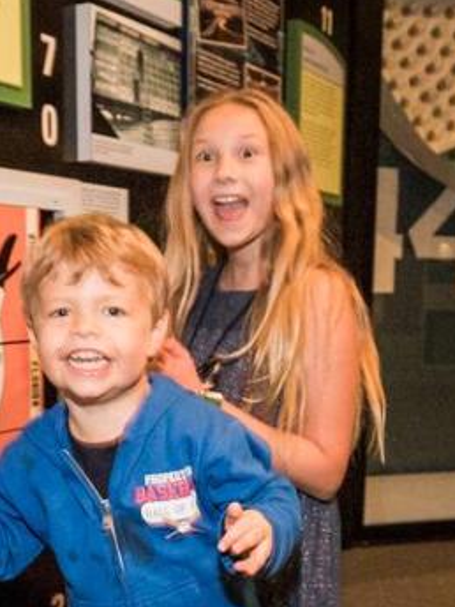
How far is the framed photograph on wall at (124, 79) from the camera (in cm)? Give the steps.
Opposite edges: (120, 13), (120, 170)
Actual span ≈ 32.7 cm
Span in the image = 170 - 13 = 157 px
Focal length ≈ 940 px
Depth = focal length * actual span / span in the image = 940 * 32.7 / 157 = 195.8 cm
